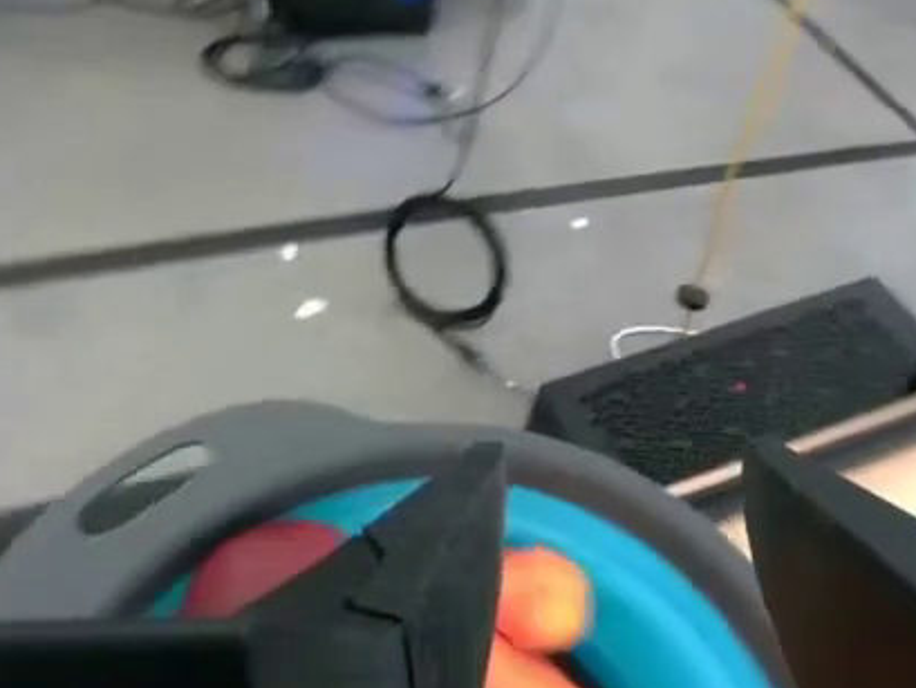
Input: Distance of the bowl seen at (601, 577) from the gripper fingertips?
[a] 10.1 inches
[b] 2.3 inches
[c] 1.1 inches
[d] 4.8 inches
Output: d
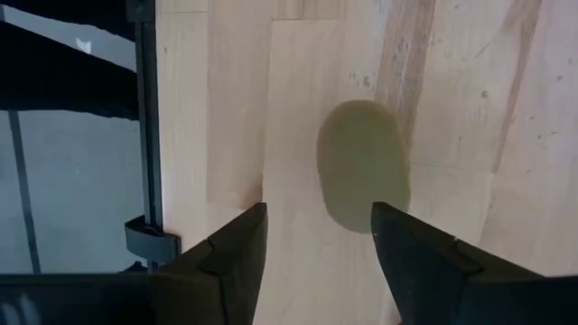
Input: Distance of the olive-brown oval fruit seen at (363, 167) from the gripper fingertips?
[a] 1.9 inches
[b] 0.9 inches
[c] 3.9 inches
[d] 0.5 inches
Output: a
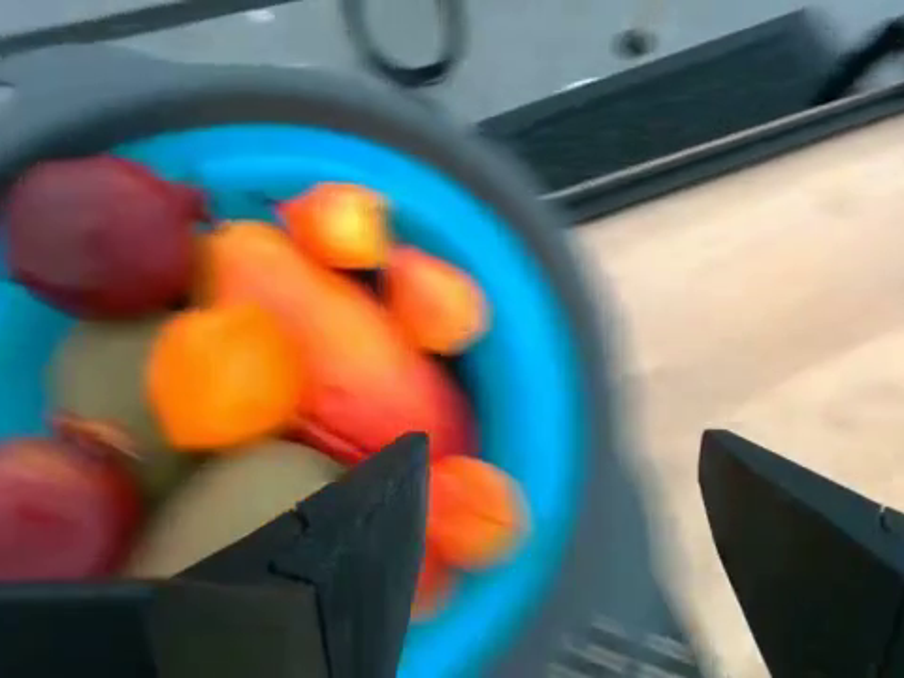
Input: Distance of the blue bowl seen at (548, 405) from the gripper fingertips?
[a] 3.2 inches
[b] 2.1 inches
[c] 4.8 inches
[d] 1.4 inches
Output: a
